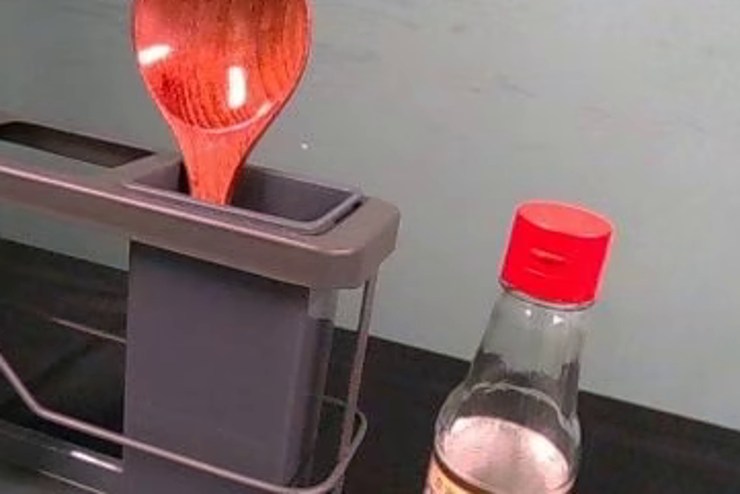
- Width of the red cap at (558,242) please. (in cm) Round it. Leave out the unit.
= 3
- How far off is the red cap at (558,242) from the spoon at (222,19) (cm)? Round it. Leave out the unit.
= 13
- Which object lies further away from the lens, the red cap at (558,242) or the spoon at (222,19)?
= spoon
